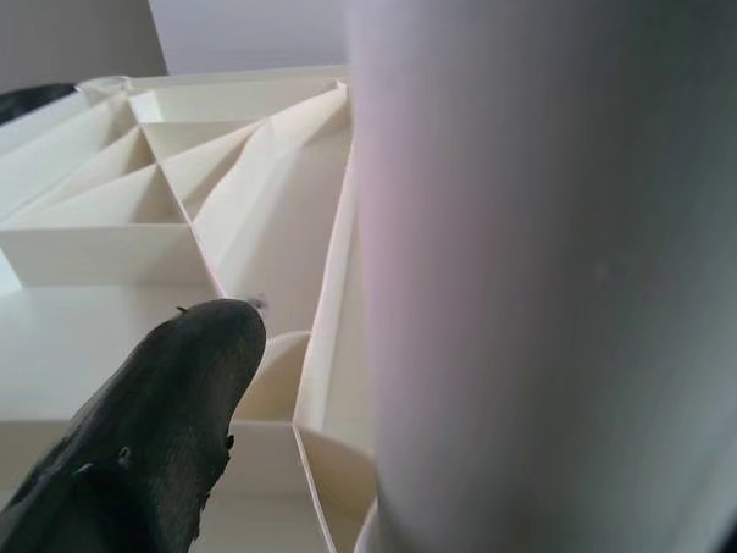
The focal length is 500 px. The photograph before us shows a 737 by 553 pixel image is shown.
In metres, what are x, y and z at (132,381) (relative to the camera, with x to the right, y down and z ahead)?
(-0.031, 0.014, 0.065)

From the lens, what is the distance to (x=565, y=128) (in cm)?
6.2

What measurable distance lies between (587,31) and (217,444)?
9.2 cm

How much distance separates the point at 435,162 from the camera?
75 millimetres

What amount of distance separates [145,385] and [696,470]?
8.3cm

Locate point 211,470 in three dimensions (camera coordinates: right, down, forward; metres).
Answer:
(-0.025, 0.031, 0.080)

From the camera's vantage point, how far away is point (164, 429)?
0.067 meters

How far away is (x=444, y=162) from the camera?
0.073m

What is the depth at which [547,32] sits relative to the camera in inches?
3.51

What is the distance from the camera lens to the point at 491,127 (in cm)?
6.9

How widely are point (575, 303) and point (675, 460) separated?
0.044 metres

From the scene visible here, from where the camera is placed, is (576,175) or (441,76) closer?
(576,175)

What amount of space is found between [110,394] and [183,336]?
0.015 meters

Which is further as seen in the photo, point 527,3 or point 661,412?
point 527,3

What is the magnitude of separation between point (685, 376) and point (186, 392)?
0.072 meters

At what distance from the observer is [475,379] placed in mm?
64

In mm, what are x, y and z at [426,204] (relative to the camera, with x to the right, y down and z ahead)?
(9, -12, 81)

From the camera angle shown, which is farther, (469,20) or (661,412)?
(469,20)

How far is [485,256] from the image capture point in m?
0.064

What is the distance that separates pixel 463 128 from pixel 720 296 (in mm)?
38

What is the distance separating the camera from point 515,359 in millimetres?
59
